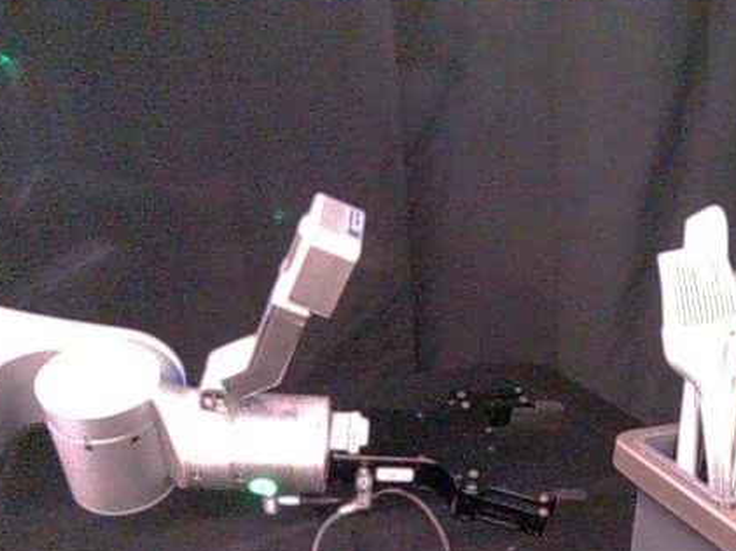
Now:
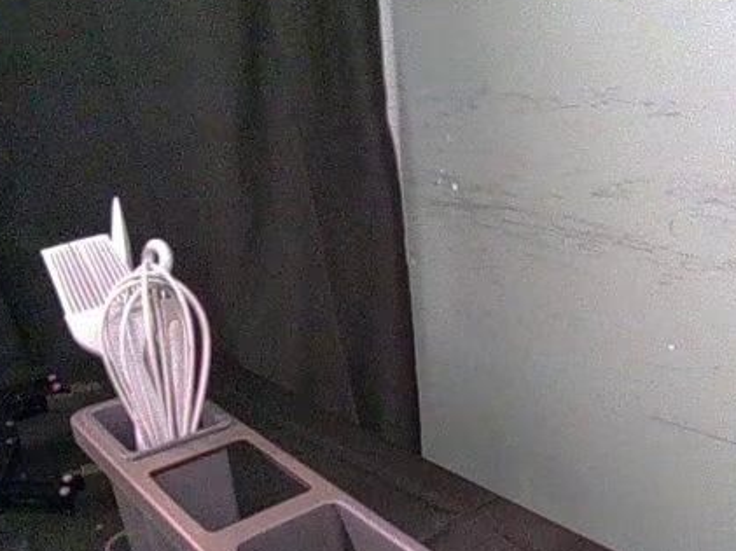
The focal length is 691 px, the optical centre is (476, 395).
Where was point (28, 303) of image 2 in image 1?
[429, 312]
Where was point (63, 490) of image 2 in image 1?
[542, 511]
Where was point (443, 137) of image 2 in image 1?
out of view
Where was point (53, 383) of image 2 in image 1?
[519, 396]
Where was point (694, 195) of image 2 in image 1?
out of view
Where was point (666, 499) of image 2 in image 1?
out of view
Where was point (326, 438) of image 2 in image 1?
hidden
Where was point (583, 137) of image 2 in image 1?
out of view
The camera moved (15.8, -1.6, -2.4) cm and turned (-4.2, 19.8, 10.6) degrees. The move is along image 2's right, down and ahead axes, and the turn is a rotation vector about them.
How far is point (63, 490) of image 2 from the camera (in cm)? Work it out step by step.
Same point in image 1: (542, 511)
Lens distortion: small
Without the rotation = (542, 511) rotated by (4.2, -19.8, -10.6) degrees = (317, 469)
Shift in x = 317 - 63 = 254 px
Pixels from centre = 317 - 476 = -159 px
Depth = (focal length * move right - pixels from centre * move ahead) / shift = (691 * 15.8 - (-159) * (-2.4)) / 254 = (10917.8 - 381.6) / 254 = 10536.2 / 254 = 41.5 cm
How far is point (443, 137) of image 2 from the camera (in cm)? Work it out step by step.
Same point in image 1: out of view, so can't triangulate
Depth by eye ~ 87.8 cm
